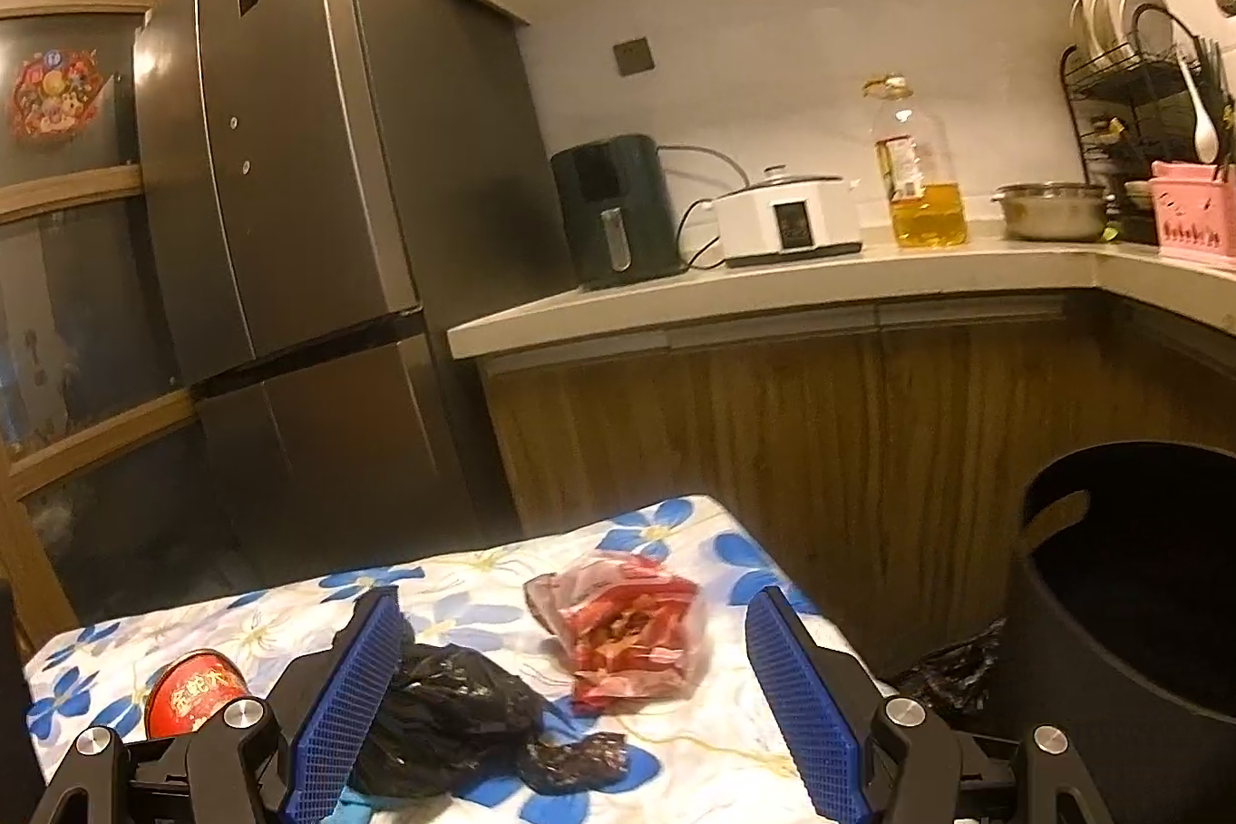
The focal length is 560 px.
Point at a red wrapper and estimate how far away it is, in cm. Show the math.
Pixel: (627, 636)
Endpoints: (595, 553), (658, 699)
Span in the image = √((658 - 595)² + (699 - 553)²) = 159 px
Physical span ≈ 8.1 cm
Depth = focal length × physical span / span in the image = 560 × 8.1 / 159 = 28.5 cm
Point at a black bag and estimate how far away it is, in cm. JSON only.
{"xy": [456, 718], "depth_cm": 20.7}
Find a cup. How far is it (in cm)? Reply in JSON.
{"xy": [198, 689], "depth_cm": 19.9}
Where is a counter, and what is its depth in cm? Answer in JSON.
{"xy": [756, 293], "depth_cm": 68.0}
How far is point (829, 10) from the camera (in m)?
0.86
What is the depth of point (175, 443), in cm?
111.0
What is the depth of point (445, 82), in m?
0.88
